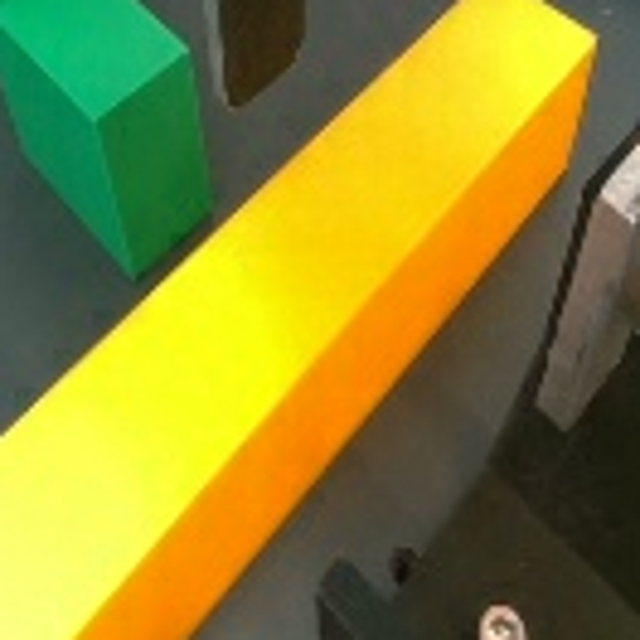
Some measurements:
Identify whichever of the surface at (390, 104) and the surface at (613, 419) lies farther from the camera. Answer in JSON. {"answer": "surface at (390, 104)"}
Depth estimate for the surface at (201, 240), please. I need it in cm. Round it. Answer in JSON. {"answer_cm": 23}
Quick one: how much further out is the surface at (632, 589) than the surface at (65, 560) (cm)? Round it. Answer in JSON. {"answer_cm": 2}
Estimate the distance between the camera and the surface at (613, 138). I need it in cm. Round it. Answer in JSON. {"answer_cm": 25}
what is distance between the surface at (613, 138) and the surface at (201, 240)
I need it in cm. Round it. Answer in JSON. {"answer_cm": 13}
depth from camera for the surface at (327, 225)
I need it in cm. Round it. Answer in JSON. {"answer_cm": 18}
